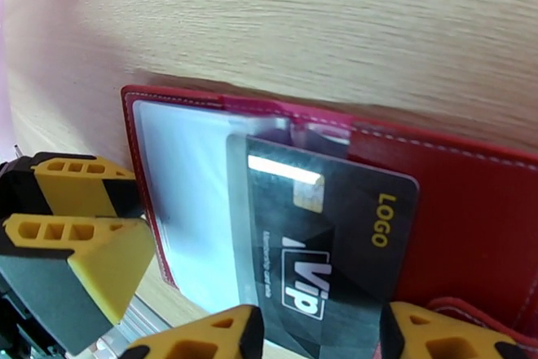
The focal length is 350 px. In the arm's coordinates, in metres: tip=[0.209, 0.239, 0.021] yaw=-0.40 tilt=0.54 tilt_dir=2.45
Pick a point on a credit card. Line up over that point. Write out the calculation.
Credit card: at (329, 225)
Going straight down, the gripper lands at: (340, 303)
Error right in the picture ≈ -0.004 m
Error up in the picture ≈ 0.028 m
Picture right, in the arm's axes = (cos(yaw), sin(yaw)) = (cos(-0.40), sin(-0.40)) = (0.921, -0.389)
Picture up, in the arm's axes = (-sin(yaw), cos(yaw)) = (0.389, 0.921)
Move = error right × picture right + error up × picture up = -0.004 × (0.921, -0.389) + 0.028 × (0.389, 0.921) = (0.007, 0.027) m
Goal = tip + move = (0.209, 0.239) + (0.007, 0.027) = (0.216, 0.266) m
Length of the move = √(0.007² + 0.027²) = 0.028 m
Lined up before the move (within 0.02 m)? 0.028 ≥ 0.02, so no
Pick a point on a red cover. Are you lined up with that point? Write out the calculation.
Red cover: at (499, 210)
Going straight down, the gripper lands at: (340, 303)
Error right in the picture ≈ 0.037 m
Error up in the picture ≈ 0.040 m
Picture right, in the arm's axes = (cos(yaw), sin(yaw)) = (cos(-0.40), sin(-0.40)) = (0.921, -0.389)
Picture up, in the arm's axes = (-sin(yaw), cos(yaw)) = (0.389, 0.921)
Move = error right × picture right + error up × picture up = 0.037 × (0.921, -0.389) + 0.040 × (0.389, 0.921) = (0.050, 0.022) m
Goal = tip + move = (0.209, 0.239) + (0.050, 0.022) = (0.259, 0.261) m
Length of the move = √(0.050² + 0.022²) = 0.055 m
Lined up (within 0.02 m)? 0.055 ≥ 0.02, so no
